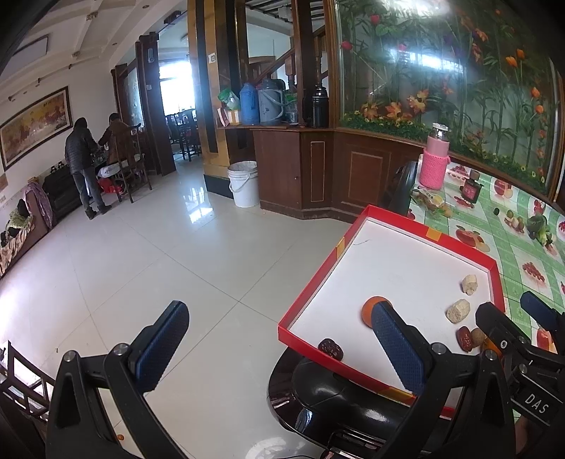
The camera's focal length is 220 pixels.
How long is the white bucket at [244, 184], as best you can tell?
Answer:
Estimated 0.44 metres.
At what distance from the camera does the white bucket at [244, 184] appear?
Answer:
About 1.84 metres.
